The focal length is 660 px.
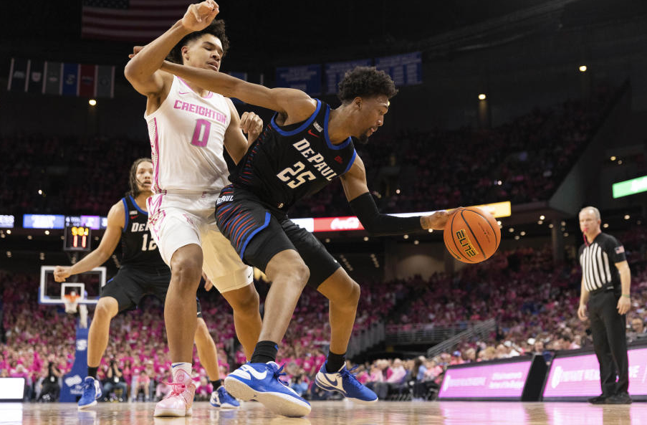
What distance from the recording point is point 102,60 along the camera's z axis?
24.6 meters

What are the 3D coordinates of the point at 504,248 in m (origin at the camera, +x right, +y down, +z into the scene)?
(7.09, 1.40, 26.05)

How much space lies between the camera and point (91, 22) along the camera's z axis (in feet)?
68.0

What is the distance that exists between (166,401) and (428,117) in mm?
24760

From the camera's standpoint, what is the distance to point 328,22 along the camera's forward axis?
25390mm

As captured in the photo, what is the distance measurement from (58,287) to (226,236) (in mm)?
20129

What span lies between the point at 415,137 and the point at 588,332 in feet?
47.1

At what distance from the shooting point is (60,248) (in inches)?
1028

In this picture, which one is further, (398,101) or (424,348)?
(398,101)

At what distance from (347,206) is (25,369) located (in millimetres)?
11888

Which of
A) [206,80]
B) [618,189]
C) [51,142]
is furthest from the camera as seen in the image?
[51,142]

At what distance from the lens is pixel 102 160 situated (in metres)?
25.0

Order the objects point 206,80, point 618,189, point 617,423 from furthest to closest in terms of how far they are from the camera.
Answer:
point 618,189 > point 206,80 > point 617,423

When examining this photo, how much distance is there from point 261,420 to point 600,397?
14.9 feet

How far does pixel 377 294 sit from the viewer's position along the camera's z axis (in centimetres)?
2421

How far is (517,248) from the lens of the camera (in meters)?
25.1

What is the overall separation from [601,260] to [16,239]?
23797mm

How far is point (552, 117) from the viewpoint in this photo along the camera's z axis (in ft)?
76.7

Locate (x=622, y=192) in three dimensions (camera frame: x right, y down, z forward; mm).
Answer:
(9094, -611, 20300)

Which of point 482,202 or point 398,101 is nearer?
point 482,202

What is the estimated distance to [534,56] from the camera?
2432 centimetres

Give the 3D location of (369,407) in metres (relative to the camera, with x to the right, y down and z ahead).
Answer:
(0.32, 1.36, 4.63)
